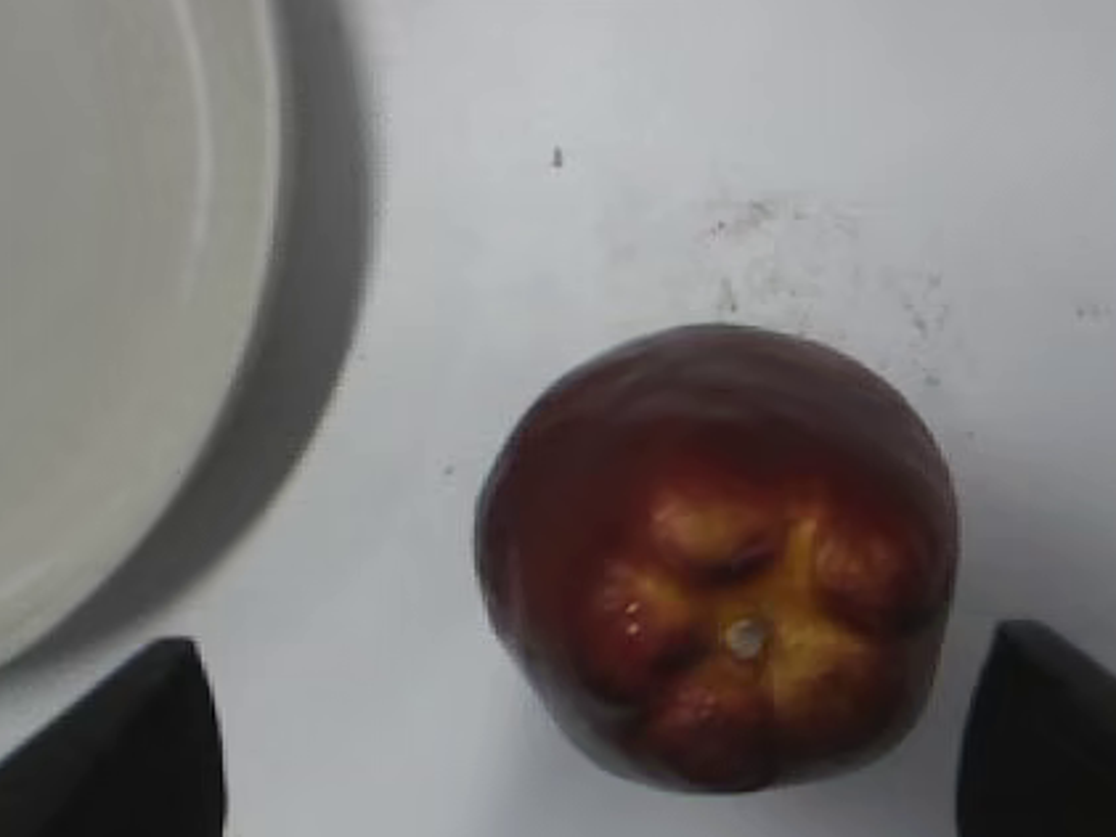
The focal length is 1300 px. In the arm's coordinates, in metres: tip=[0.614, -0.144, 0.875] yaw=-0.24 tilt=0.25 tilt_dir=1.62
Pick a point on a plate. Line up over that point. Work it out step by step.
Plate: at (17, 80)
Where the gripper would land: (614, 622)
Gap right in the picture ≈ -0.070 m
Gap up in the picture ≈ 0.063 m
Picture right, in the arm's axes = (cos(yaw), sin(yaw)) = (cos(-0.24), sin(-0.24)) = (0.971, -0.238)
Picture up, in the arm's axes = (-sin(yaw), cos(yaw)) = (0.238, 0.971)
Move = gap right * picture right + gap up * picture up = -0.070 * (0.971, -0.238) + 0.063 * (0.238, 0.971) = (-0.053, 0.078) m
New position = tip + move = (0.614, -0.144) + (-0.053, 0.078) = (0.561, -0.066) m
Length of the move = sqrt((-0.053)^2 + 0.078^2) = 0.094 m
Already lined up (within 0.02 m)? 0.094 >= 0.02, so no
